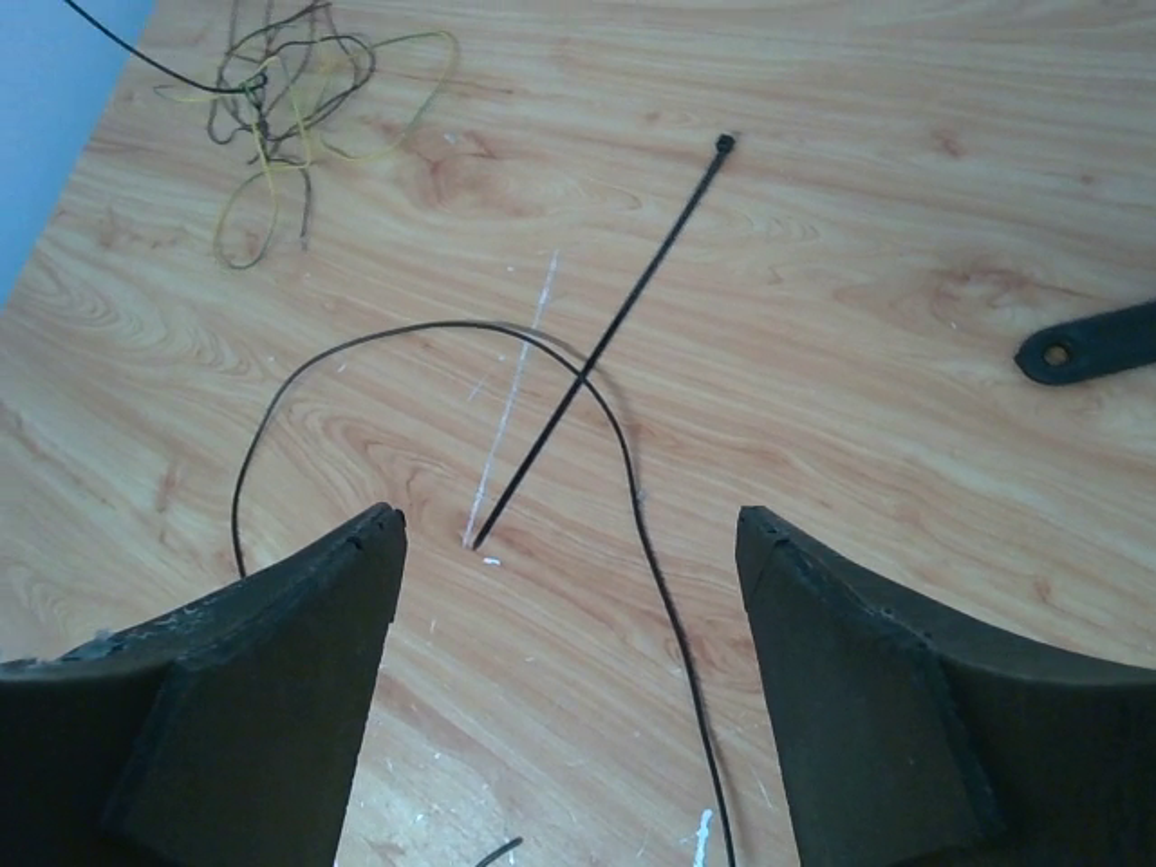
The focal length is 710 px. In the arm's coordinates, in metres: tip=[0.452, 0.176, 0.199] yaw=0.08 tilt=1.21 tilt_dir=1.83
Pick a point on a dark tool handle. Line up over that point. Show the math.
Dark tool handle: at (1084, 344)
Spot straight below the gripper: (729, 587)
Gap right in the picture ≈ 0.144 m
Gap up in the picture ≈ 0.087 m
Picture right, in the arm's axes = (cos(yaw), sin(yaw)) = (cos(0.08), sin(0.08)) = (0.997, 0.080)
Picture up, in the arm's axes = (-sin(yaw), cos(yaw)) = (-0.080, 0.997)
Move = gap right × picture right + gap up × picture up = 0.144 × (0.997, 0.080) + 0.087 × (-0.080, 0.997) = (0.137, 0.098) m
New position = tip + move = (0.452, 0.176) + (0.137, 0.098) = (0.589, 0.274) m
Length of the move = √(0.137² + 0.098²) = 0.168 m
Lined up before moving (within 0.02 m)? 0.168 ≥ 0.02, so no
